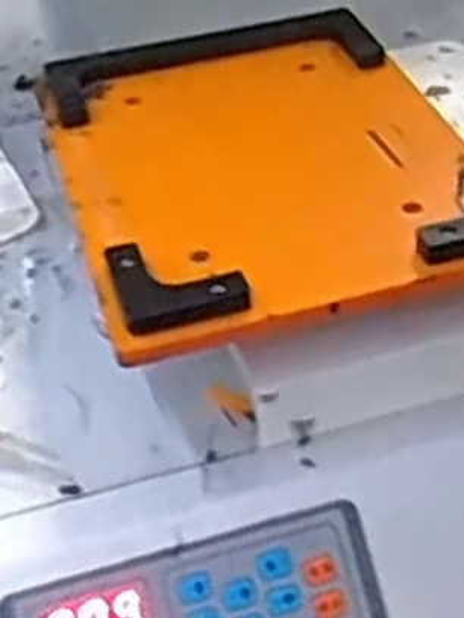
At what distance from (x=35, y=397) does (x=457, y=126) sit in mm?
202

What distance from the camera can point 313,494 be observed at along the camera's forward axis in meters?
0.40

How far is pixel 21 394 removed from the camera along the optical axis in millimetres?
438

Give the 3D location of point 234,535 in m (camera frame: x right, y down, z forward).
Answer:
(0.001, 0.072, 0.390)

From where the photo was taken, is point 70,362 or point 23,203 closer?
point 70,362

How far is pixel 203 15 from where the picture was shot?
66.8cm

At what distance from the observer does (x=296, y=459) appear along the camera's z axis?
1.326 ft

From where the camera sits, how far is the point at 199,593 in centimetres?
38.4

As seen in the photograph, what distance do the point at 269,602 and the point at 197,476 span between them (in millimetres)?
46

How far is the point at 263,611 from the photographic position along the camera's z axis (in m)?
0.38

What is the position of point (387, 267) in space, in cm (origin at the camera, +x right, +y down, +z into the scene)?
(5.3, -1.4, 40.7)

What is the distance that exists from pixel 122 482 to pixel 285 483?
5.4cm

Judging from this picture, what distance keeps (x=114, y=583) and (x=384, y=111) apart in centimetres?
21.8

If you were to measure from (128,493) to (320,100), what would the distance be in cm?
19.2

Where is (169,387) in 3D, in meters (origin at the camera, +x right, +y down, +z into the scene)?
(-0.023, 0.028, 0.436)

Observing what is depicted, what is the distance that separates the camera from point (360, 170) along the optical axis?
0.46m

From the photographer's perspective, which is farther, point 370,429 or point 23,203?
point 23,203

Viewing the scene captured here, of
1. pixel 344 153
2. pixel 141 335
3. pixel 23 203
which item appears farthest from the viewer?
pixel 23 203

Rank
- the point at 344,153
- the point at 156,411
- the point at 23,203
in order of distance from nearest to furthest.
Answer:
the point at 156,411 < the point at 344,153 < the point at 23,203

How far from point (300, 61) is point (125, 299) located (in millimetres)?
179

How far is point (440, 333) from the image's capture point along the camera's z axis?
16.02 inches

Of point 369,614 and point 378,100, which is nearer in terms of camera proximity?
point 369,614

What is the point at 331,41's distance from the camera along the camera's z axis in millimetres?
523
